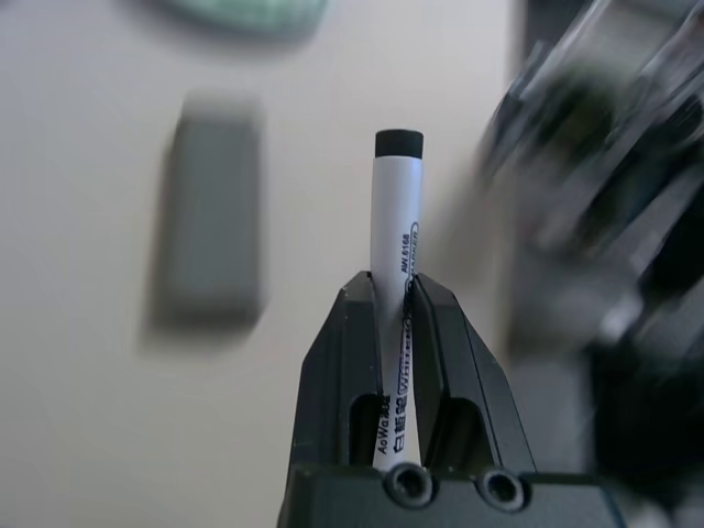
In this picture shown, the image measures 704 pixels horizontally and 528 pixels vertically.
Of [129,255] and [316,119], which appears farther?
[316,119]

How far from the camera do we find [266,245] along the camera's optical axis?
30.4 cm

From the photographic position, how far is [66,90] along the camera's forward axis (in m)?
0.317

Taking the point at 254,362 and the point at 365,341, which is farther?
the point at 254,362

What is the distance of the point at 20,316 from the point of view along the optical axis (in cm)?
23.8

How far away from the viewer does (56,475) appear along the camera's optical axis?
8.29 inches

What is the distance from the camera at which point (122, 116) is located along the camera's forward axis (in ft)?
1.050

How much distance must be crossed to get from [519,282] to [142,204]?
0.962 ft

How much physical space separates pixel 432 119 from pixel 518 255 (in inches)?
6.24

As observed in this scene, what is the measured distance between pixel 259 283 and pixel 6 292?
13.9 cm

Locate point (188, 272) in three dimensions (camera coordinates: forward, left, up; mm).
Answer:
(267, 100, -3)

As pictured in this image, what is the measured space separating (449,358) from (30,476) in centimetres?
22.6

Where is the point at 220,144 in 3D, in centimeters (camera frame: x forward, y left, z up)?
(30.8, 9.3, 8.7)

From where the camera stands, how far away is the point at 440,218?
36.8cm

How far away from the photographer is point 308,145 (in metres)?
0.361

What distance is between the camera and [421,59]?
46.9cm

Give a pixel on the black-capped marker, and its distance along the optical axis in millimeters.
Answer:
(396,226), 115 millimeters

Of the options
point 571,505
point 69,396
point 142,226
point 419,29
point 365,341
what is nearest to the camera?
point 571,505
